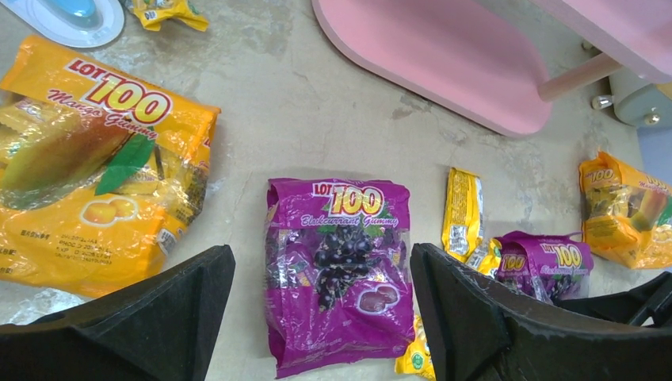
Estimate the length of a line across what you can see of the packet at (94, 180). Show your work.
Physical size: about 16.0 cm
Edges: (73, 292), (115, 70)
Size in pixels = sqrt((115 - 73)^2 + (292 - 70)^2) = 226 px
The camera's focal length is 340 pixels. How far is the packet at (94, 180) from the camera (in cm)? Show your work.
Depth = focal length * physical size / size in pixels = 340 * 16.0 / 226 = 24.1 cm
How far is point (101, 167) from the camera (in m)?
0.24
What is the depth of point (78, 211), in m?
0.23
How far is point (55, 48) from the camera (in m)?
0.23
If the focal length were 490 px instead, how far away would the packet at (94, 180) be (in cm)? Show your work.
Depth = focal length * physical size / size in pixels = 490 * 16.0 / 226 = 34.7 cm
